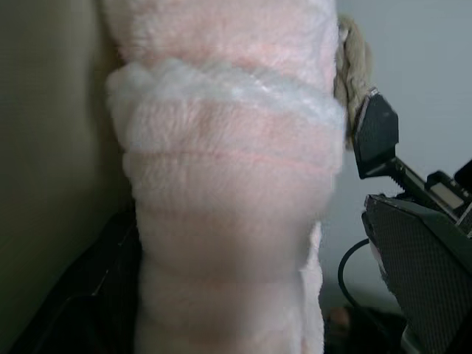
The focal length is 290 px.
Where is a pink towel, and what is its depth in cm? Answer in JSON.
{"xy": [228, 118], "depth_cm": 5.8}
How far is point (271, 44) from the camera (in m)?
0.065
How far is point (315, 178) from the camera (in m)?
0.070
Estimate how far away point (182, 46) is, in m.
0.064
